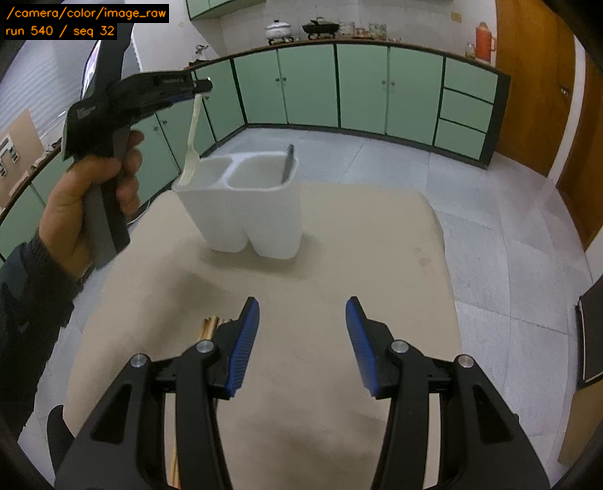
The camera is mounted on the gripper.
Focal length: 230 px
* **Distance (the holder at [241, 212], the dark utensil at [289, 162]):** 7.8 cm
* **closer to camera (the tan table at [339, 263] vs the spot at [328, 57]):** The tan table at [339, 263]
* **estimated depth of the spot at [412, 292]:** 25.8 cm
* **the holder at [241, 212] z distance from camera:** 25.4 cm
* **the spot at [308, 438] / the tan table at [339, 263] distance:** 21.5 cm
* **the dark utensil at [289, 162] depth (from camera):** 25.4 cm
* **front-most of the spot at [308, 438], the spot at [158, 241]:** The spot at [308, 438]
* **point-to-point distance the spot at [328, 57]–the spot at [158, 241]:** 161.0 cm
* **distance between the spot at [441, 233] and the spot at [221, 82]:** 199.8 cm
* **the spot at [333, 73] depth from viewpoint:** 129.1 cm
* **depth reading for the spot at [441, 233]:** 33.5 cm
